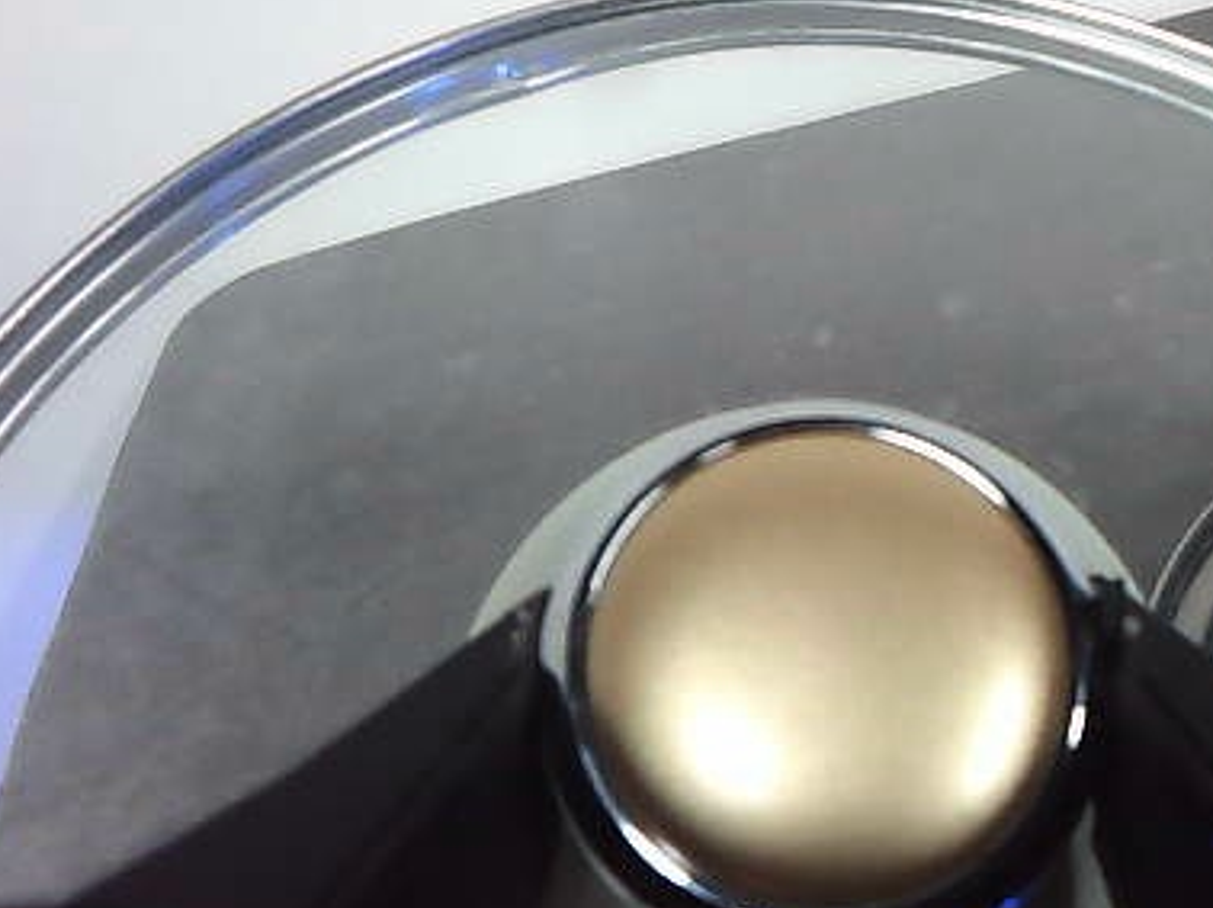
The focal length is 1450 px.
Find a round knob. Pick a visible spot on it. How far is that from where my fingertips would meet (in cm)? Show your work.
Where the fingertips would meet: pixel (834, 685), depth ≈ 12.3 cm
Round knob: pixel (823, 662), depth ≈ 10.5 cm
Forward = object depth − fingertip depth = 10.5 − 12.3 = -1.8 cm
Right of the fingertips ≈ -0.1 cm
Down from the fingertips ≈ -0.6 cm
Straight-line distance = √(forward² + right² + down²) = √((-1.8)² + (-0.1)² + (-0.6)²) = 1.9 cm
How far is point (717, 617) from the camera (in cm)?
10.7
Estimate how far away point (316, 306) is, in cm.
83.4
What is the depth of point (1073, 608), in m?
0.111
